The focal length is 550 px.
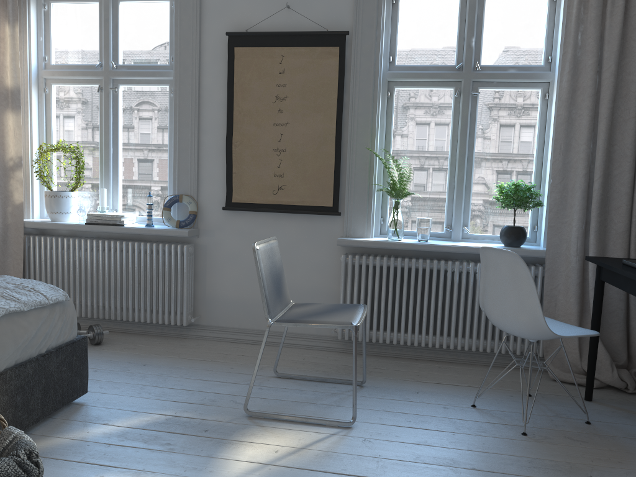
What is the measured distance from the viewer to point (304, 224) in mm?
3598

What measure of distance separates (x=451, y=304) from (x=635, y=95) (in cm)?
155

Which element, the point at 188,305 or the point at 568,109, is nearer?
the point at 568,109

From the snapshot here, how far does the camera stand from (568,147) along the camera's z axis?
3.07m

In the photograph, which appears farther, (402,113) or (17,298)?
(402,113)

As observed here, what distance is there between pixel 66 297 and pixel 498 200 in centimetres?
242

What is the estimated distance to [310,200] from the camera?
11.6ft

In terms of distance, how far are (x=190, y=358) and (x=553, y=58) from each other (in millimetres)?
2836

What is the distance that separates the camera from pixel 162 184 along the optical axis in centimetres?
387

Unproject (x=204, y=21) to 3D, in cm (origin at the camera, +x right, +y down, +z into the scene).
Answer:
(-74, -147, 357)

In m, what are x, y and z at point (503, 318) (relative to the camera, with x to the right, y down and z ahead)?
(0.86, 0.32, 2.54)

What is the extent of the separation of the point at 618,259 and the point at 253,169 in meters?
2.17

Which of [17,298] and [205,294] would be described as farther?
[205,294]

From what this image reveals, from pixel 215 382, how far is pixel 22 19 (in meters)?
2.84

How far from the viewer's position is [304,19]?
11.4 ft

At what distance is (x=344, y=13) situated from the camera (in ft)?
11.2

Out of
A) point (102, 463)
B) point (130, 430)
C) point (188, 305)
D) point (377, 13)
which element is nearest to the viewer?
point (102, 463)

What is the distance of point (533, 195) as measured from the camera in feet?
11.2

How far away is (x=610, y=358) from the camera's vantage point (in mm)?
3022

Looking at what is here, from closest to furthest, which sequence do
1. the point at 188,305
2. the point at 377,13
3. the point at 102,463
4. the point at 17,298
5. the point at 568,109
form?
the point at 102,463 → the point at 17,298 → the point at 568,109 → the point at 377,13 → the point at 188,305

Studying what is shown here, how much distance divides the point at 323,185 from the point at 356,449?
1.76 metres

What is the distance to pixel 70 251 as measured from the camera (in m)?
3.75

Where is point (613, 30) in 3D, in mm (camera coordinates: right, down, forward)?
(1575, -1159, 2930)
